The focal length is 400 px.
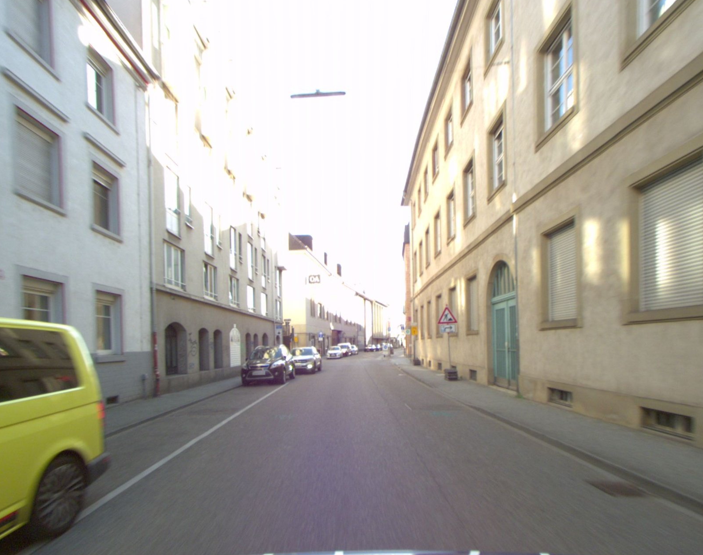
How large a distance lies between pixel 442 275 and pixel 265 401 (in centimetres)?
1159

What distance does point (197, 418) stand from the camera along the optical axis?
9.29 metres

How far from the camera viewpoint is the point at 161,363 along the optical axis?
12.5m

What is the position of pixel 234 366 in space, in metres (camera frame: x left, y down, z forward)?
(5.98, 4.55, 19.82)

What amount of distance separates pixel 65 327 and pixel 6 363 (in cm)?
629

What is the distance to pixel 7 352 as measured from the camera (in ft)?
10.3

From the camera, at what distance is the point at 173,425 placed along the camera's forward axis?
8556 millimetres

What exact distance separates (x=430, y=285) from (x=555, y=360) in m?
14.7

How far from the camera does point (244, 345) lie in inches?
855

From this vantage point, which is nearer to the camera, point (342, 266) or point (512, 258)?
point (512, 258)

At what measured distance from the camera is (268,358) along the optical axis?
62.8 feet

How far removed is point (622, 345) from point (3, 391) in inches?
322

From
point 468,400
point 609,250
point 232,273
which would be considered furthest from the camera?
point 232,273

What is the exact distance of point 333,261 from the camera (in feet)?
217

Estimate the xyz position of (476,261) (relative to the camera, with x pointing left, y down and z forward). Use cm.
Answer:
(-445, -48, 1474)

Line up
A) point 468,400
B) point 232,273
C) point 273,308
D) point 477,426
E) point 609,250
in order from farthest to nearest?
point 273,308
point 232,273
point 468,400
point 477,426
point 609,250

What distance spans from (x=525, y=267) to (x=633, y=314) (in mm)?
3929

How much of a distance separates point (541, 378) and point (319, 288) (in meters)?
44.8

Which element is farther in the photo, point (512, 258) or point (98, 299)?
point (512, 258)

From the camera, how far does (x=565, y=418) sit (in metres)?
8.01

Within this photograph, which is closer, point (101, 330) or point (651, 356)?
point (651, 356)

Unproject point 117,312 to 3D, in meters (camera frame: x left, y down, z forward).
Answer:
(6.23, 0.96, 10.49)

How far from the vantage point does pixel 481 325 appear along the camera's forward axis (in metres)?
14.0
